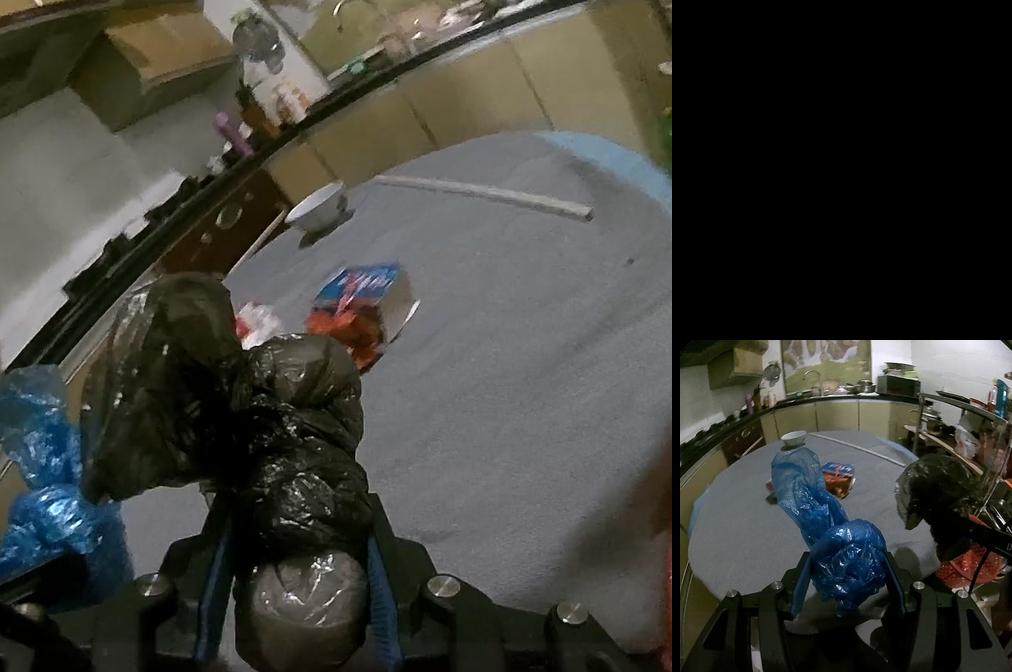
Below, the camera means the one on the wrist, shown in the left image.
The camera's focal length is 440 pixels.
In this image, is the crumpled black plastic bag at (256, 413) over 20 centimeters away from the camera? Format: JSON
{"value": false}

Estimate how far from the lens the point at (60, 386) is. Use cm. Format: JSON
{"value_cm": 19.3}

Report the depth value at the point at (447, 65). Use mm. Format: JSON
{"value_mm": 1261}

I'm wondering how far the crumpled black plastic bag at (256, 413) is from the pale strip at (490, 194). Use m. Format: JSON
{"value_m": 0.476}

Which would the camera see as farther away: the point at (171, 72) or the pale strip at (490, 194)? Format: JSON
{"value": "point at (171, 72)"}

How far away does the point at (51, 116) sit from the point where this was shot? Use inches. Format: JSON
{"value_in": 51.1}

